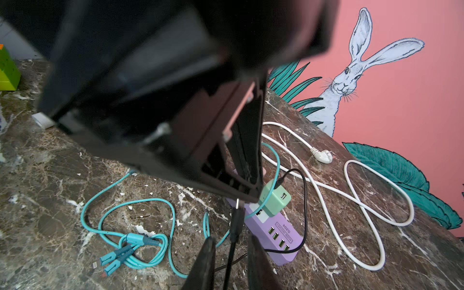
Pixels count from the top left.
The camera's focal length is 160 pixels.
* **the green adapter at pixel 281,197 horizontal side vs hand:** right
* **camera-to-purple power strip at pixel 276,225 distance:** 0.262 m
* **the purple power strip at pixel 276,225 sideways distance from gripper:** right 0.073 m
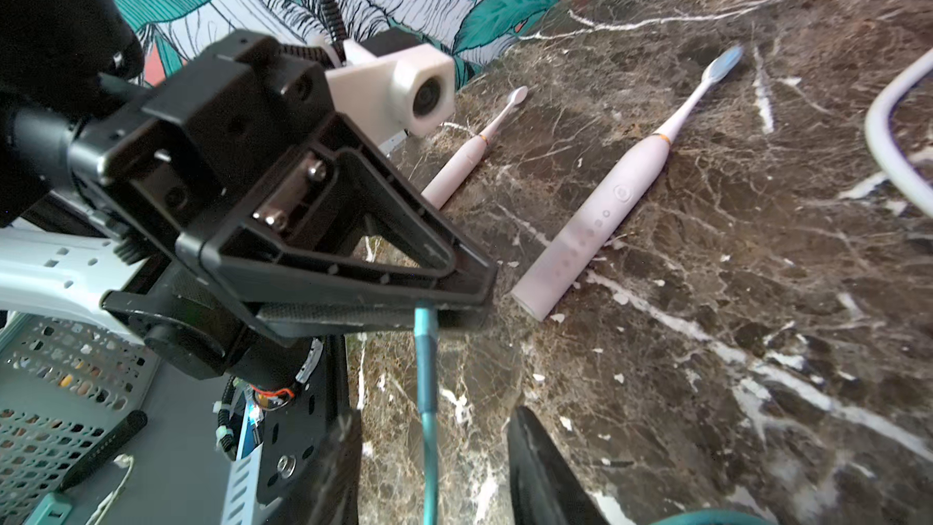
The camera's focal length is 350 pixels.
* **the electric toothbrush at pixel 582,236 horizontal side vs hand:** right
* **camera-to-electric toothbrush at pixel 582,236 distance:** 0.210 m
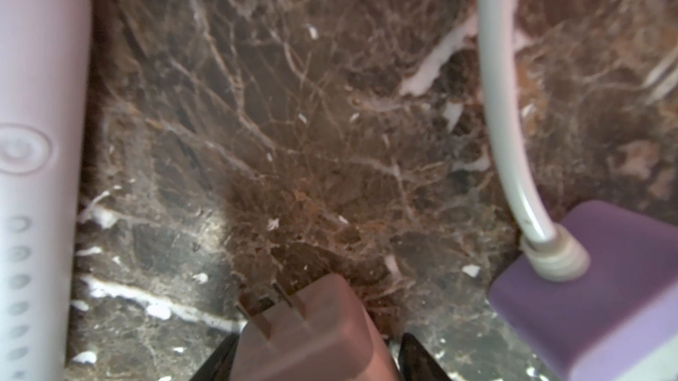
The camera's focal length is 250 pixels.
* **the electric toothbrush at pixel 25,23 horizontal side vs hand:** left
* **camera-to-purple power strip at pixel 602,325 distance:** 0.064 m
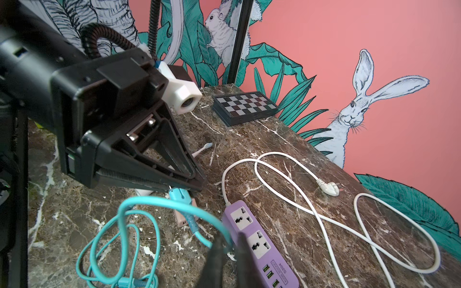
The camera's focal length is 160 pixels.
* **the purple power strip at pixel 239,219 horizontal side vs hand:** right
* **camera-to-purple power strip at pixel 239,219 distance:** 0.308 m
